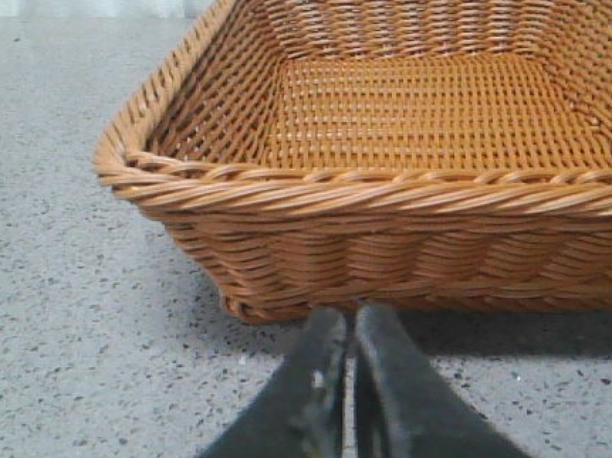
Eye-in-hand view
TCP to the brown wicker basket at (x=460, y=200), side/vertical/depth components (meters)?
0.032 to the right, 0.003 up and 0.078 forward
